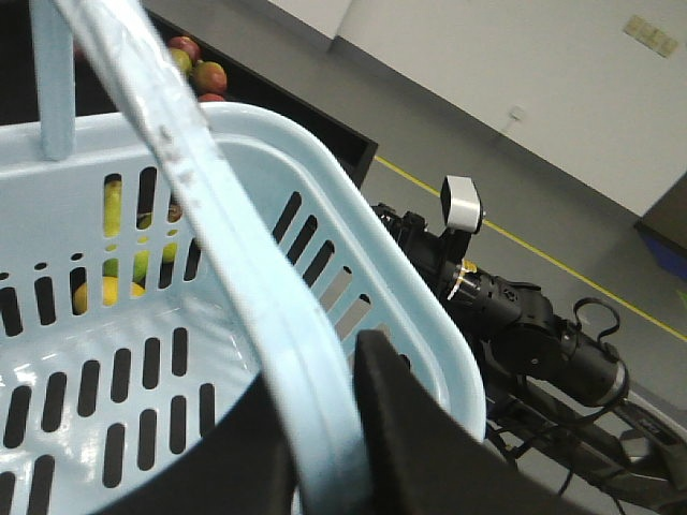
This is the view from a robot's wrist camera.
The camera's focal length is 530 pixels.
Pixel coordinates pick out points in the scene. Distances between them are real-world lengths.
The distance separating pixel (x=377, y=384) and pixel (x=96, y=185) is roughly 196 mm.
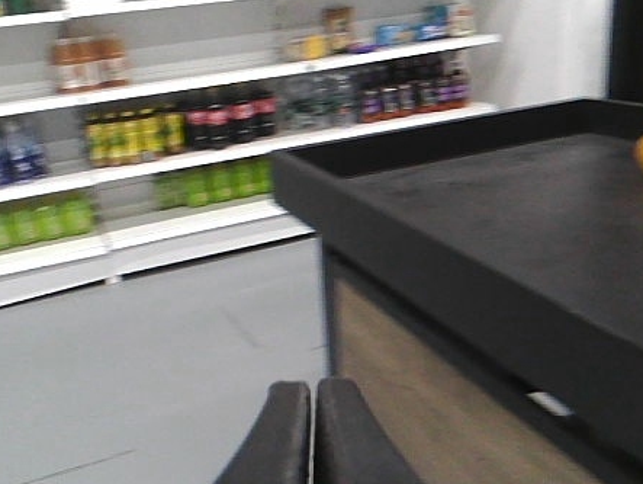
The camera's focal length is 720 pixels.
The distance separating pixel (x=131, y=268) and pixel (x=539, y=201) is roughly 2038 mm.
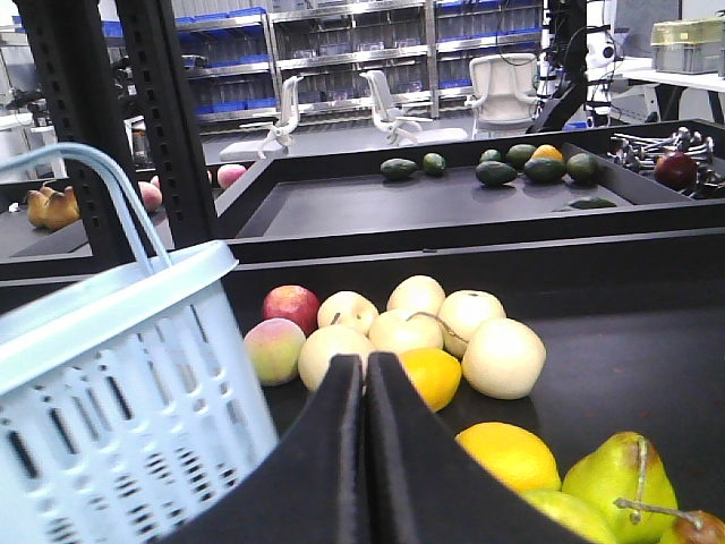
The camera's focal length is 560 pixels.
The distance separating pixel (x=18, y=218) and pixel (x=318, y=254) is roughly 1072 mm.
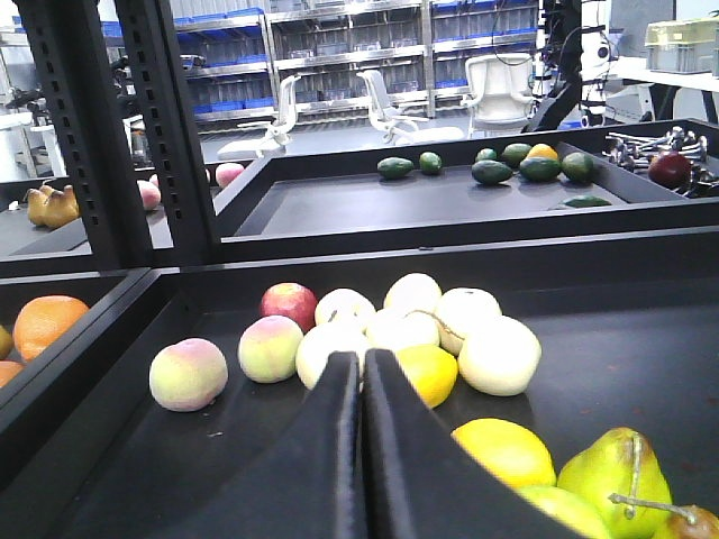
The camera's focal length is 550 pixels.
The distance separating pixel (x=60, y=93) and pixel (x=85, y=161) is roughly 96 mm.
